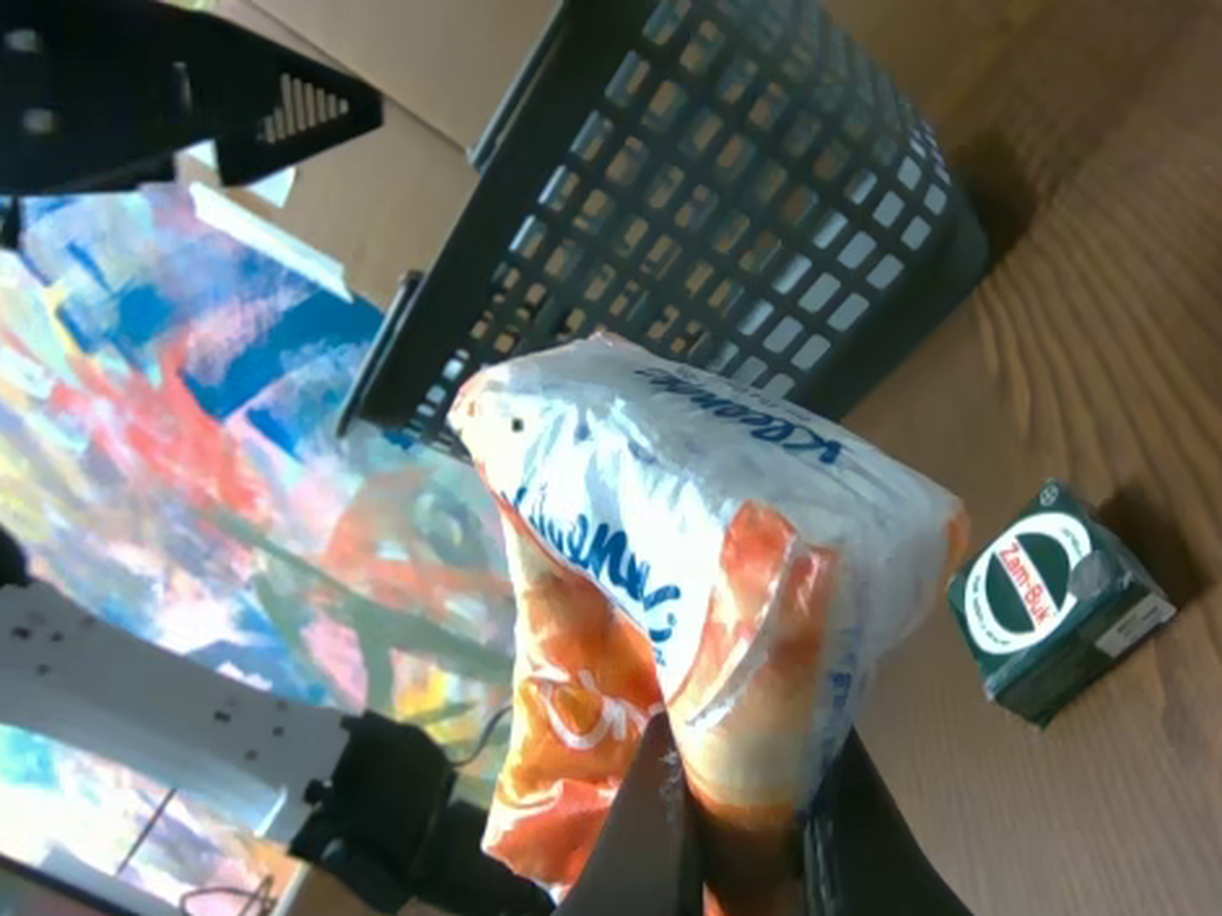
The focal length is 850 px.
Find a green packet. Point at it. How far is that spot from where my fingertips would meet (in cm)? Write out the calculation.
Where the fingertips would meet: pixel (719, 772), depth ≈ 9.5 cm
Green packet: pixel (1059, 600), depth ≈ 27.8 cm
Forward = object depth - fingertip depth = 27.8 - 9.5 = 18.3 cm
Right of the fingertips ≈ 11.2 cm
Down from the fingertips ≈ 1.1 cm
Distance = √(forward² + right² + down²) = √(18.3² + 11.2² + 1.1²) = 21.5 cm
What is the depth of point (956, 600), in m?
0.326
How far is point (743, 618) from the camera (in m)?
0.065
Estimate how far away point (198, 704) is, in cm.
46.5
